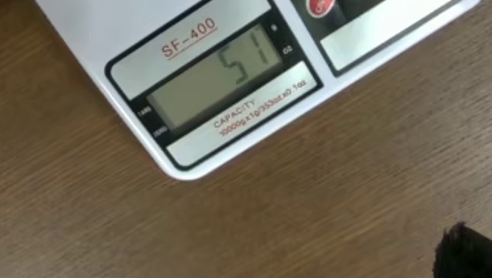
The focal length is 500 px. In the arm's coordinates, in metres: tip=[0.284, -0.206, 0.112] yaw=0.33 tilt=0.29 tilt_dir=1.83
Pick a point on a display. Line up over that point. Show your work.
Display: pixel (244, 59)
Spot straight below the gripper: (204, 113)
Gap right in the image: about 0.015 m
Gap up in the image: about 0.022 m
Image right, in the arm's axes = (cos(yaw), sin(yaw)) = (cos(0.33), sin(0.33)) = (0.946, 0.324)
Image up, in the arm's axes = (-sin(yaw), cos(yaw)) = (-0.324, 0.946)
Move = gap right * image right + gap up * image up = 0.015 * (0.946, 0.324) + 0.022 * (-0.324, 0.946) = (0.007, 0.026) m
New position = tip + move = (0.284, -0.206) + (0.007, 0.026) = (0.291, -0.180) m
Distance to move = sqrt(0.007^2 + 0.026^2) = 0.027 m
Already lined up (within 0.02 m)? 0.027 >= 0.02, so no
